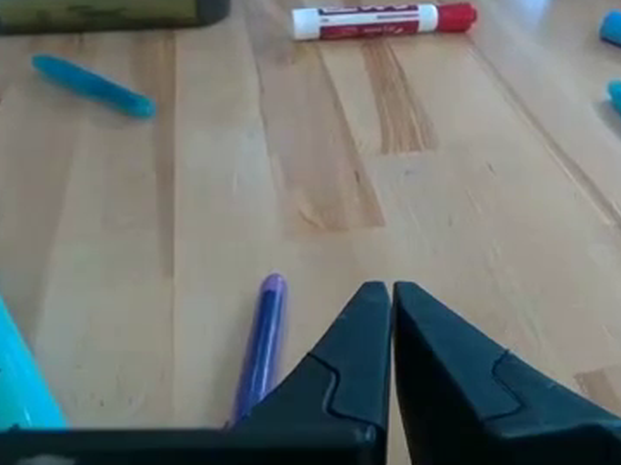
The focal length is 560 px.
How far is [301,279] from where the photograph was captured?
21.8cm

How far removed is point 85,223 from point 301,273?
0.094 meters

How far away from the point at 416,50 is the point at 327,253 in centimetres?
17.9

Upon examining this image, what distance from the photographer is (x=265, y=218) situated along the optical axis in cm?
24.2

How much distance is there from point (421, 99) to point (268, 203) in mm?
116

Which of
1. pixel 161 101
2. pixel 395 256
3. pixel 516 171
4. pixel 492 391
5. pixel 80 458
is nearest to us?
pixel 80 458

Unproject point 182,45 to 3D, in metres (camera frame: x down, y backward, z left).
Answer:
(-0.115, -0.349, 0.078)

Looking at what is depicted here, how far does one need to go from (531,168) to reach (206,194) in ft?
0.503

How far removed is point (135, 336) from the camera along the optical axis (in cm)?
20.1

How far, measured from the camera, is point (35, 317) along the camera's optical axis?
0.207 metres

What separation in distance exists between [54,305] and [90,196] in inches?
2.33

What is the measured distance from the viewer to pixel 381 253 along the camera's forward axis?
22.7 cm

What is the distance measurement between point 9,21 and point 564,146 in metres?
0.328

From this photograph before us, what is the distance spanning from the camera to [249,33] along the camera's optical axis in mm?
361

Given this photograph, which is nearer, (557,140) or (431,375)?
(431,375)

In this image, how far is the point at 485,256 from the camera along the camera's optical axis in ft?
0.739

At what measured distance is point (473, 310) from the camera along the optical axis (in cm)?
20.7

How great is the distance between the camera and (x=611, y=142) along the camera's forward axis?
0.914 feet

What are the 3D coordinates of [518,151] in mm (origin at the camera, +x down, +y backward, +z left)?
(-41, -273, -104)

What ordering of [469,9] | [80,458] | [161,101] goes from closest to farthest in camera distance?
[80,458]
[161,101]
[469,9]

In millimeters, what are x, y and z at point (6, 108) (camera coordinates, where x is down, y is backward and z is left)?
(-65, -300, 158)

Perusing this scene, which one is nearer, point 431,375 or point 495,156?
point 431,375

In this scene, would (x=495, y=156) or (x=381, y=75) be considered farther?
(x=381, y=75)
